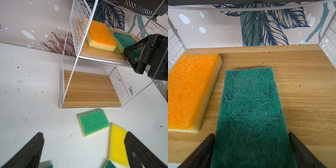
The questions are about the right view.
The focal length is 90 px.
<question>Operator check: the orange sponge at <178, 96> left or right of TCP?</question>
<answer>Left</answer>
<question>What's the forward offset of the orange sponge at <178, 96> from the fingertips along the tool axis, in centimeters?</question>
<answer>3.7 cm</answer>
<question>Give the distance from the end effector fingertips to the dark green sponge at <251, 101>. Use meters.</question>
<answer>0.032 m</answer>
